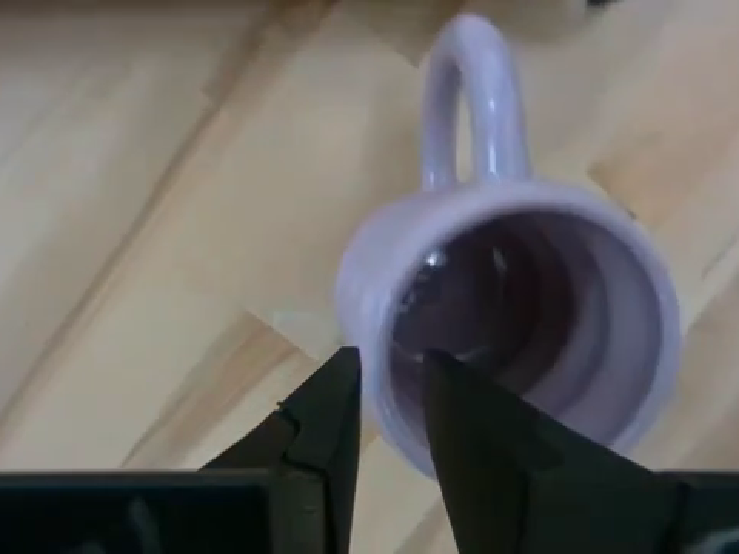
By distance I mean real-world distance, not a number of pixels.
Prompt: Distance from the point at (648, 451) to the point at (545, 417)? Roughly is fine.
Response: 9 in

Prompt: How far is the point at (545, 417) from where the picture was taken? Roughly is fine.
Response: 3 in

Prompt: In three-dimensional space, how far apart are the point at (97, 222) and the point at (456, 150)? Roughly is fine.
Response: 6 in

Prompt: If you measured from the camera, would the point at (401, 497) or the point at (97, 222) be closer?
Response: The point at (97, 222)

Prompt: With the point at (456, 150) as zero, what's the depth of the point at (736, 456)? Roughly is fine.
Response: 2 in

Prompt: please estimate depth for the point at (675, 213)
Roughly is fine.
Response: 9 in

